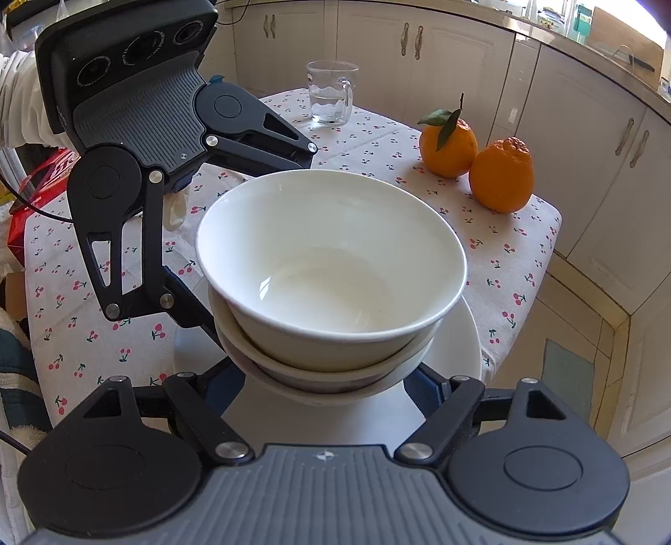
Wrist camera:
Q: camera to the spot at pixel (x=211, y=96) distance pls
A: 15.1 centimeters.
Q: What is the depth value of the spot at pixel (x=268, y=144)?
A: Maybe 17.8 centimeters.
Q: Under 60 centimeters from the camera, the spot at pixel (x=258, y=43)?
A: nope
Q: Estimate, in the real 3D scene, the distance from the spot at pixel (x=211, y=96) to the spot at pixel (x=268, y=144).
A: The distance is about 4.8 centimeters.
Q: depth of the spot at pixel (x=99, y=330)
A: Close to 21.4 centimeters.
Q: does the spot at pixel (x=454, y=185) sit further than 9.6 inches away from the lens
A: yep
